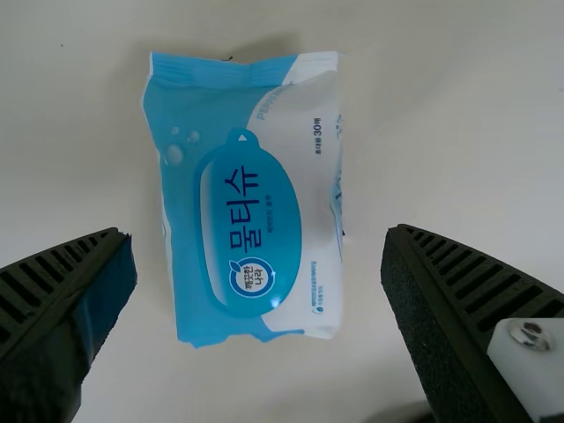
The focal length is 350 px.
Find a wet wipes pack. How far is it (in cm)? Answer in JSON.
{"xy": [248, 134], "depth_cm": 12.7}
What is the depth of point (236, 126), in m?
0.128
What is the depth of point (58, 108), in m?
0.177
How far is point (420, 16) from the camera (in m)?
0.165
